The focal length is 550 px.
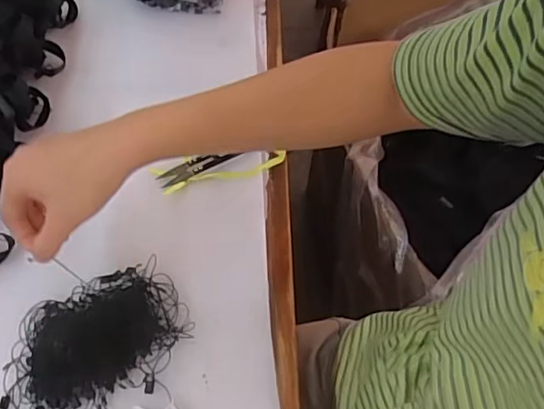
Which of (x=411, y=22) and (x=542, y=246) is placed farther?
(x=411, y=22)

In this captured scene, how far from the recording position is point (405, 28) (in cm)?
105.6

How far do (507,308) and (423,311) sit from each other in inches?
7.52

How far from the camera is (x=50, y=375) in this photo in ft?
1.440

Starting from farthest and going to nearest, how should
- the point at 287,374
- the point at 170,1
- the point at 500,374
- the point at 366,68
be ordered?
the point at 170,1 > the point at 287,374 > the point at 366,68 > the point at 500,374

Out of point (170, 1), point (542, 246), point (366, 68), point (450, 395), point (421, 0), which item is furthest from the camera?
point (421, 0)

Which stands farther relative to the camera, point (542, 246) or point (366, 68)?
point (366, 68)

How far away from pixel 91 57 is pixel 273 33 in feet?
0.745

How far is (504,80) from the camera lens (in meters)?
0.318

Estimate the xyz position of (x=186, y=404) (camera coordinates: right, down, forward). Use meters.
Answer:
(-0.069, 0.159, 0.438)

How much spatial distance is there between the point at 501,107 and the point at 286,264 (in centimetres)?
24.9

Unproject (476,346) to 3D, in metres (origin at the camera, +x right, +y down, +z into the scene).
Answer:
(0.122, 0.085, 0.339)

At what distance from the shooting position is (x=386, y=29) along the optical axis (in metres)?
1.045

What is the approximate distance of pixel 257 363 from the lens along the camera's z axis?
0.465m

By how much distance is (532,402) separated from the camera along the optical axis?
0.981 feet

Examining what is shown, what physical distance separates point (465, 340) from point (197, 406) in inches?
8.46

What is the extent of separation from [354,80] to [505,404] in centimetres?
24.0

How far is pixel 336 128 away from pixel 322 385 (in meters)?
0.243

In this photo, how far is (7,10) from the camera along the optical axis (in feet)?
1.821

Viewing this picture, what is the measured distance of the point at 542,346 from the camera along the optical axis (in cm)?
28.6

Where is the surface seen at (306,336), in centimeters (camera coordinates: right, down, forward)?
(3.6, 13.9, 58.6)

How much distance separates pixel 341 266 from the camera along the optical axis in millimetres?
815

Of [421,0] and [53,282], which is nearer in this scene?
[53,282]
